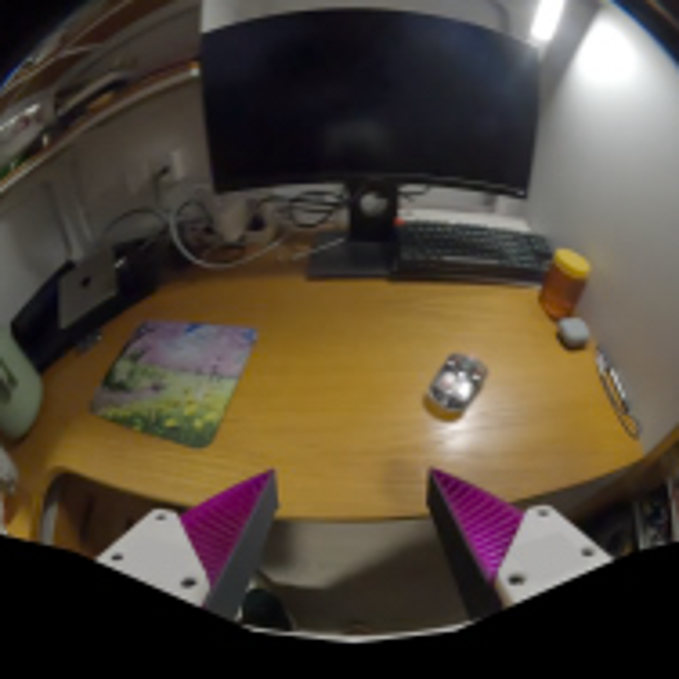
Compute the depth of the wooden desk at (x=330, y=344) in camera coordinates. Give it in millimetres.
468mm
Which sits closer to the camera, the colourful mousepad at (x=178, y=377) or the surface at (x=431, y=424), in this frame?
the surface at (x=431, y=424)
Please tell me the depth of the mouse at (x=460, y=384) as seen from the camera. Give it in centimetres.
37.1cm
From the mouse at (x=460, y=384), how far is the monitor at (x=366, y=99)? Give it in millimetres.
438mm
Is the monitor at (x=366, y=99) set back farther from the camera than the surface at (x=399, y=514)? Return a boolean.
true
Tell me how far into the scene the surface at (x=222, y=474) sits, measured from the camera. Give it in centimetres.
32.9cm
